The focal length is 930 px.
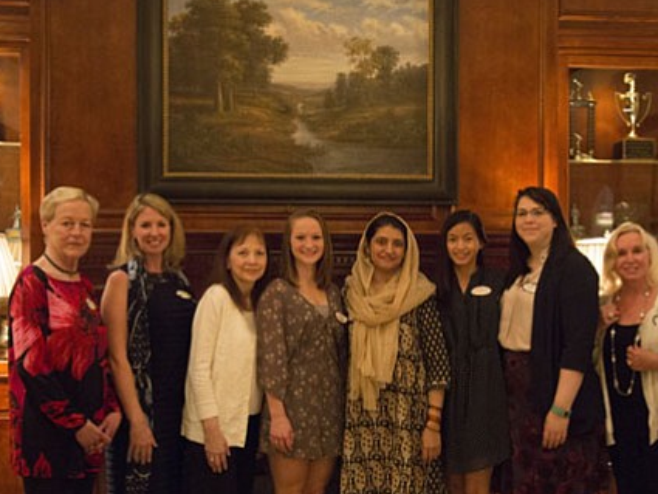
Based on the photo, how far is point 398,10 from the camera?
431 centimetres

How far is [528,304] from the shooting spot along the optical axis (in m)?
3.39

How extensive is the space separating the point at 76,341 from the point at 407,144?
1905mm

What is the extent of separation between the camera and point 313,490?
11.1 ft

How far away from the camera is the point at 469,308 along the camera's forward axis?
11.2ft

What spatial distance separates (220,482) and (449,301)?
106cm

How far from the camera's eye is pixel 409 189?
4.27 m

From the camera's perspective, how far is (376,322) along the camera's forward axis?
3351 mm

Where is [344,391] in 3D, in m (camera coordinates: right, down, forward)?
(0.06, 0.53, 3.43)

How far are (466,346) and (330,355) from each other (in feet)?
1.66

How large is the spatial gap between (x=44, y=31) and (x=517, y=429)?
8.76 feet

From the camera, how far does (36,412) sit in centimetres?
295

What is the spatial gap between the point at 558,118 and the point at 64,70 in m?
2.42

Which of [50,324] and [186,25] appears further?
[186,25]

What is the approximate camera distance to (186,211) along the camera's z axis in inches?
167

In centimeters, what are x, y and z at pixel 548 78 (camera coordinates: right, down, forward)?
(103, -79, 430)

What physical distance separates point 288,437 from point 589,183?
2.56 m

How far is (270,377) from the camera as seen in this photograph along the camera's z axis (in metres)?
3.31

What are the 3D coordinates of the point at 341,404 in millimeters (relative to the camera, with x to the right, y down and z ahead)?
(46, 582, 3405)

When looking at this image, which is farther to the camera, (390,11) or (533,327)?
(390,11)

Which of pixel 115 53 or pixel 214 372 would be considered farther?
pixel 115 53
